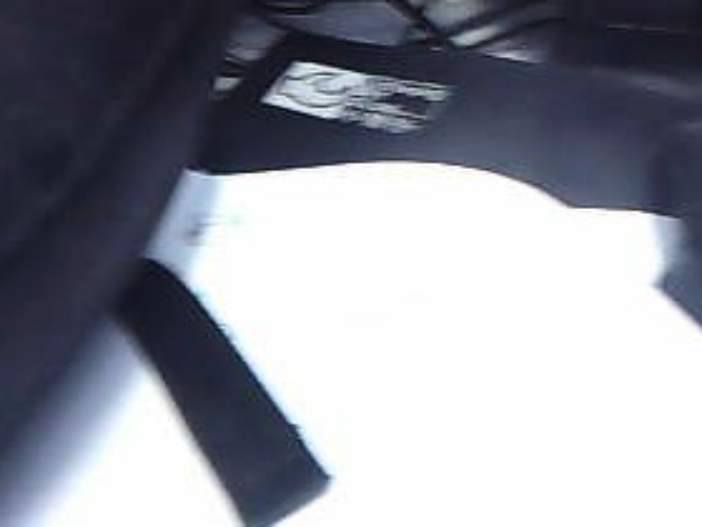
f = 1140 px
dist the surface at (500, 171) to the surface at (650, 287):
8.3 cm
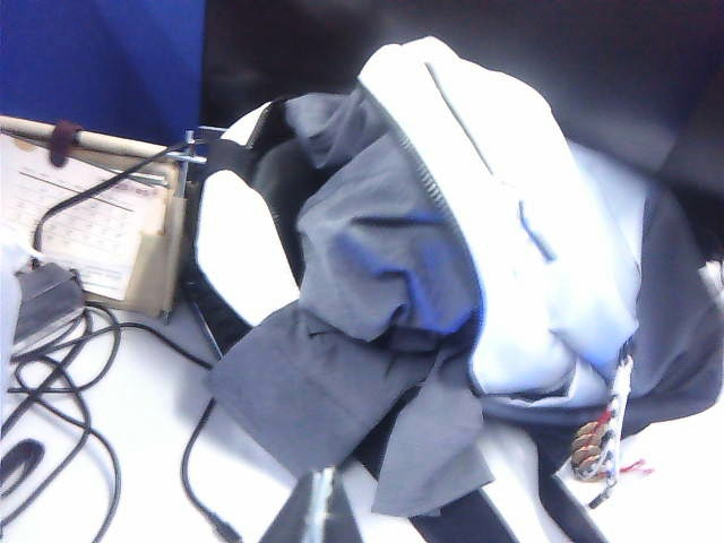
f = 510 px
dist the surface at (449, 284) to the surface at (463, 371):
7.6 cm
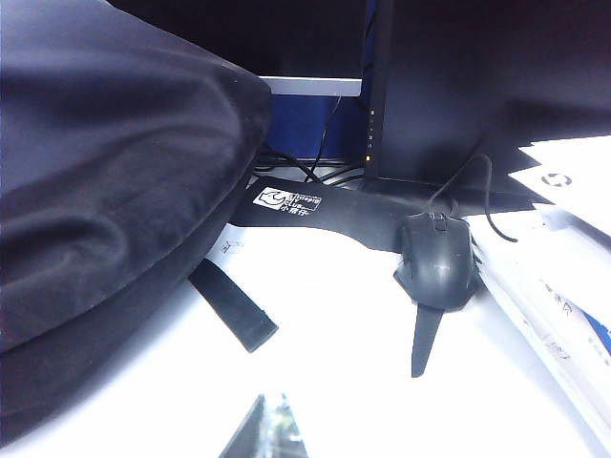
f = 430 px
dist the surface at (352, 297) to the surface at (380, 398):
9.5 cm
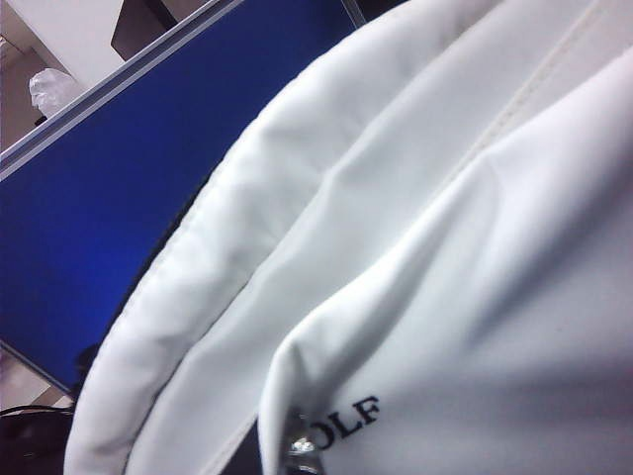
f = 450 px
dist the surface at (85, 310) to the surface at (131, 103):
23.8 cm
